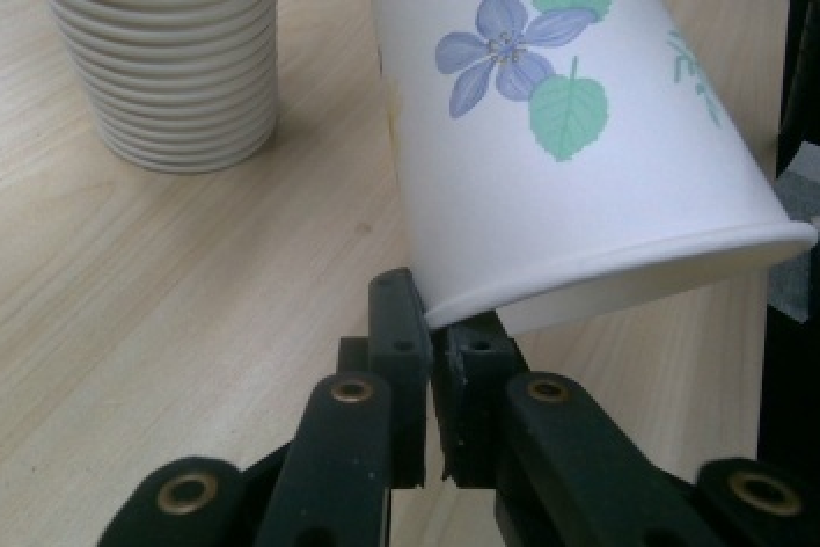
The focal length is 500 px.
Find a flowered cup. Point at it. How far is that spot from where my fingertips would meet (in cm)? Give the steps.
Where the fingertips would meet: at (416, 311), depth ≈ 11.4 cm
Flowered cup: at (577, 151), depth ≈ 7.9 cm
Ahead = object depth - fingertip depth = 7.9 - 11.4 = -3.5 cm
Right of the fingertips ≈ 2.3 cm
Down from the fingertips ≈ -2.7 cm
Total distance = sqrt(ahead^2 + right^2 + down^2) = sqrt((-3.5)^2 + 2.3^2 + (-2.7)^2) = 5.0 cm
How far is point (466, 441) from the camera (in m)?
0.08
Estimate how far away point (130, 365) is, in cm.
15.0
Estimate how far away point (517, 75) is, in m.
0.09
